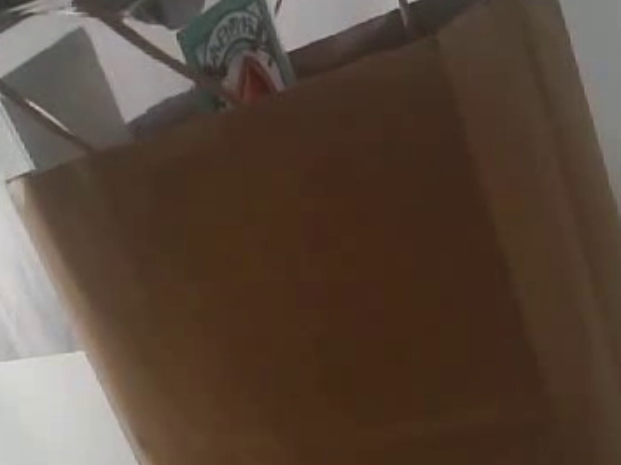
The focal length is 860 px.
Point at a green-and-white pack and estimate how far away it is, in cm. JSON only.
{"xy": [233, 39], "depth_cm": 30.4}
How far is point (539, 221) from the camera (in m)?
0.298
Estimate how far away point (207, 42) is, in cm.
30.7
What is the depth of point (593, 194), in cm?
34.8
